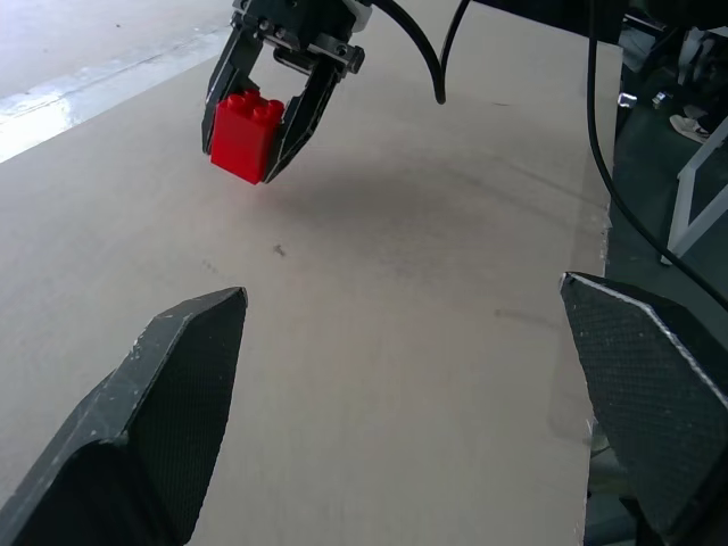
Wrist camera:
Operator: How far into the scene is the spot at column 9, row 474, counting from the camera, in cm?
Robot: 15.7 cm.
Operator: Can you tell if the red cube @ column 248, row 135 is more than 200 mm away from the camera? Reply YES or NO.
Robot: YES.
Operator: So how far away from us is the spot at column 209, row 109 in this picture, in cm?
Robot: 26.6 cm.
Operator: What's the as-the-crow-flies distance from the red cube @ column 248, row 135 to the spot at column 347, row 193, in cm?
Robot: 7.1 cm.
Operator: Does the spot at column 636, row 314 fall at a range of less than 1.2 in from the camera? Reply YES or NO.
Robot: NO.
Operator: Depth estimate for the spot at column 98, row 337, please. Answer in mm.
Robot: 198 mm.
